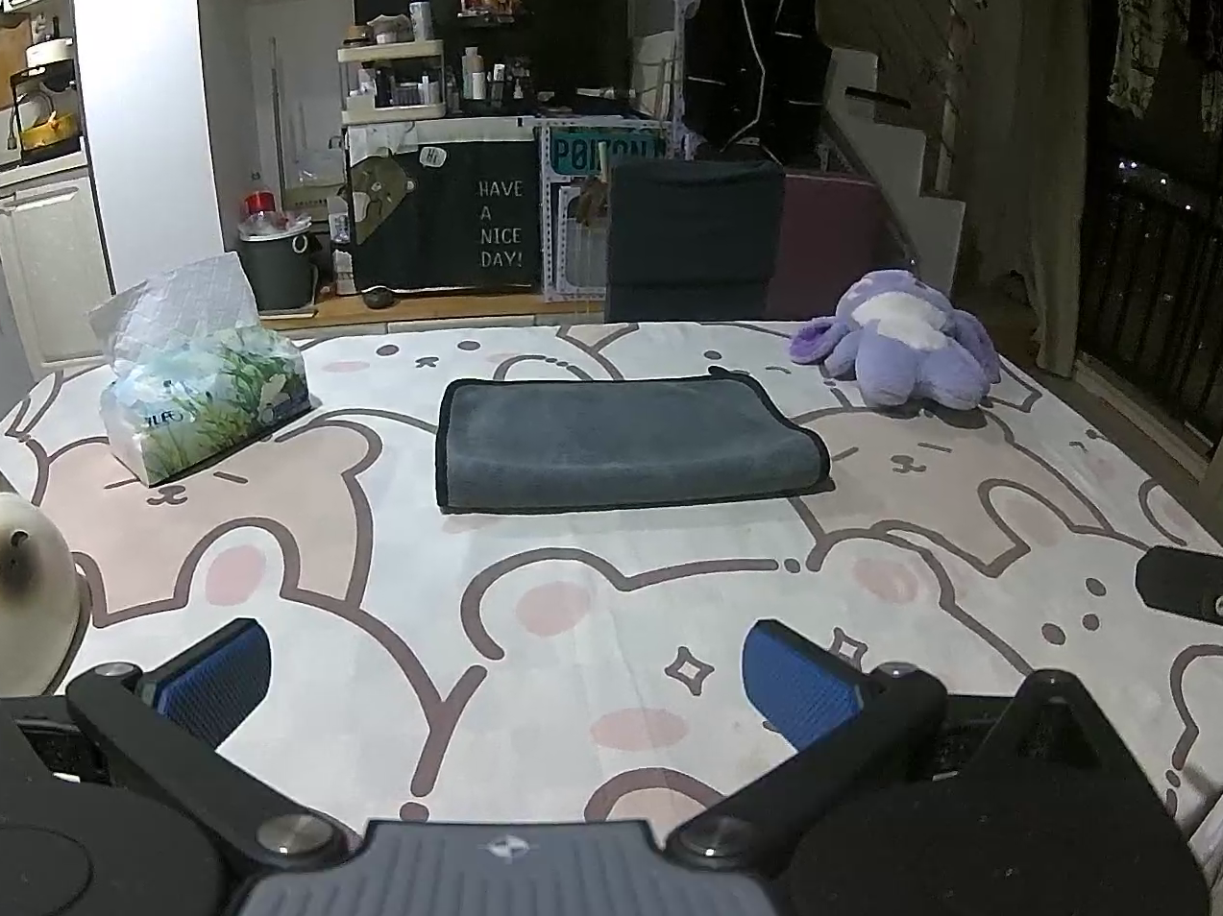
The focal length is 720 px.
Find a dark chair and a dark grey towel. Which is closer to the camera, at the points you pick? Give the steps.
Dark chair: pixel (690, 237), depth: about 131.8 cm
Dark grey towel: pixel (624, 445), depth: about 54.5 cm
Compare the depths: 54.5 < 131.8
Closer to the camera: dark grey towel
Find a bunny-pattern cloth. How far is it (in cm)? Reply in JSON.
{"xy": [508, 604], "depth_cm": 41.9}
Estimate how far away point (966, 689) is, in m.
0.336
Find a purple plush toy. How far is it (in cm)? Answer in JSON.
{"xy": [903, 339], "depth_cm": 60.7}
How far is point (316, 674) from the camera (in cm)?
37.2
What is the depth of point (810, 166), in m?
1.981
